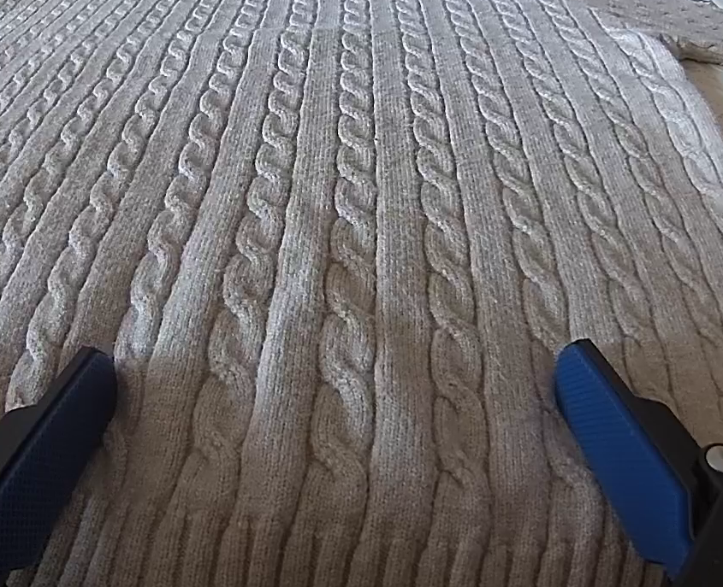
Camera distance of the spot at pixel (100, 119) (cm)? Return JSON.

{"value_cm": 18.3}

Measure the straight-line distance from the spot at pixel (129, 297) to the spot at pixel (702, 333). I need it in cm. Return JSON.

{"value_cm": 15.4}

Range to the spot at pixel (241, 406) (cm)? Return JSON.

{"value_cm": 11.2}

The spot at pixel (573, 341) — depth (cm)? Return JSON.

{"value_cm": 11.2}

